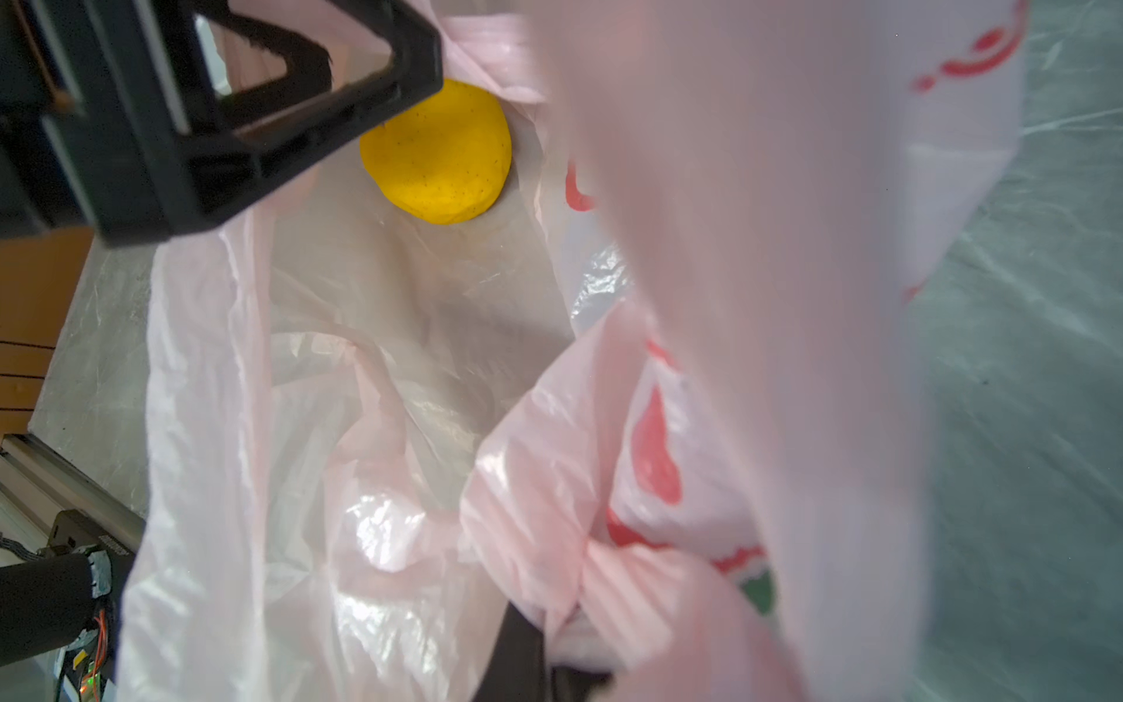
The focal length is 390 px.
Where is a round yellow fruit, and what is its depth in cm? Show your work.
Pixel: (438, 152)
Opposite edges: (387, 197), (505, 119)
Size in pixels = sqrt((505 - 387)^2 + (197 - 119)^2) = 141 px
Actual size ≈ 7.4 cm
Distance = focal length * actual size / size in pixels = 390 * 7.4 / 141 = 20.5 cm
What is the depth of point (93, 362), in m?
0.414
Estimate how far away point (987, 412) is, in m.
0.138
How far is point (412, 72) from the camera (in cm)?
11.0
